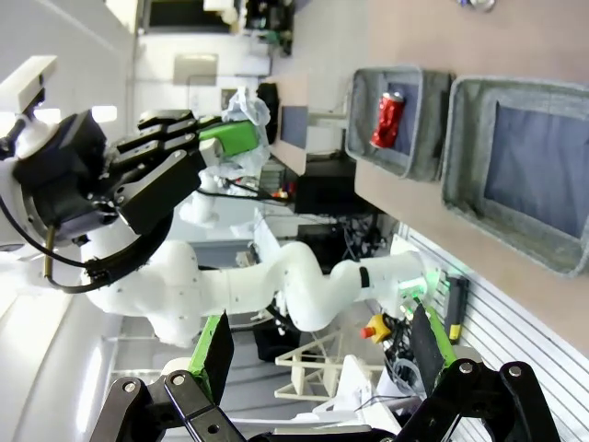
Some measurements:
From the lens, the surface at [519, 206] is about 44cm away.
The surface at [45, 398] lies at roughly 171cm from the camera.
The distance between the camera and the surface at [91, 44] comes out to 294cm.
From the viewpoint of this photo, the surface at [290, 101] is 201cm away.
